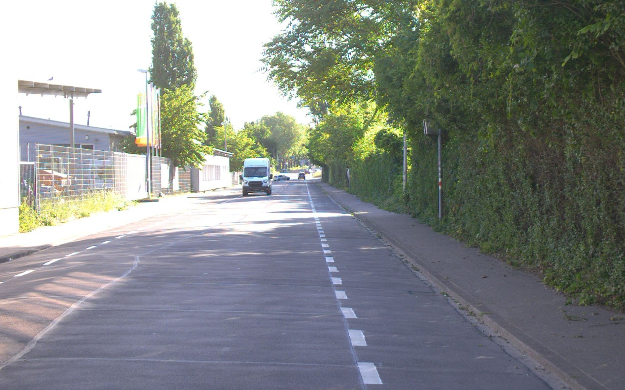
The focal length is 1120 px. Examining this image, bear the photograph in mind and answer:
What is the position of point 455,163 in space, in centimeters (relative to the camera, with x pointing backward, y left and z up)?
(-2951, -383, 72)

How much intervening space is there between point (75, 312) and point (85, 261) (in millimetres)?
7287

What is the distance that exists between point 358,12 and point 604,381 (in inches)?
1025

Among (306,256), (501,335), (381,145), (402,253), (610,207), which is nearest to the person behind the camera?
(501,335)

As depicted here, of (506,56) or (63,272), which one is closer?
(506,56)

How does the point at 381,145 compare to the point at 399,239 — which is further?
the point at 381,145

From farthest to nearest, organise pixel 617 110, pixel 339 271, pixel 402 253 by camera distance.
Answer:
pixel 402 253 > pixel 339 271 > pixel 617 110

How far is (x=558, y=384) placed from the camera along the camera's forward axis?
8117mm

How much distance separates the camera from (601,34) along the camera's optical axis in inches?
432

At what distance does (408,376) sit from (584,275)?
21.6ft

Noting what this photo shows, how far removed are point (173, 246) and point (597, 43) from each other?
37.1 feet

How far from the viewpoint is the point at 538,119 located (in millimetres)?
16084

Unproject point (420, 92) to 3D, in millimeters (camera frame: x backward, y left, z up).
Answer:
(-25165, -2484, 2210)

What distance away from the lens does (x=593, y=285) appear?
43.7ft

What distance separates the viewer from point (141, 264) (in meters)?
17.0

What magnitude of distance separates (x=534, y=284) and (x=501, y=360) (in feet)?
18.0

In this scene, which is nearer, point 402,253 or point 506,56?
point 506,56

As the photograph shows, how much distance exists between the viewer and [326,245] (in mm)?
21574

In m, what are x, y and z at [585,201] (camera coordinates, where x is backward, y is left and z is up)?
(-14.62, -3.61, -0.13)

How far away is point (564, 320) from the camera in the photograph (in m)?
11.0

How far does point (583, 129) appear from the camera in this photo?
46.8 ft

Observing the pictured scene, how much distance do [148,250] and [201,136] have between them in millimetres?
54669

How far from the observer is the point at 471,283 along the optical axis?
14.9m
